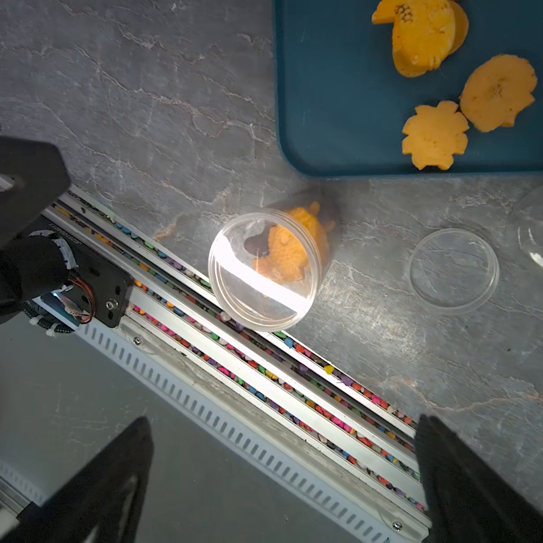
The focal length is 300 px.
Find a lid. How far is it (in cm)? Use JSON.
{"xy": [454, 263], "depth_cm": 24.9}
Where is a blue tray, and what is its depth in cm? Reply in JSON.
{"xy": [346, 98], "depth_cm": 23.7}
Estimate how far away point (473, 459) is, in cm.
7.2
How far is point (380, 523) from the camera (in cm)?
33.9
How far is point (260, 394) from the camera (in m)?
0.344
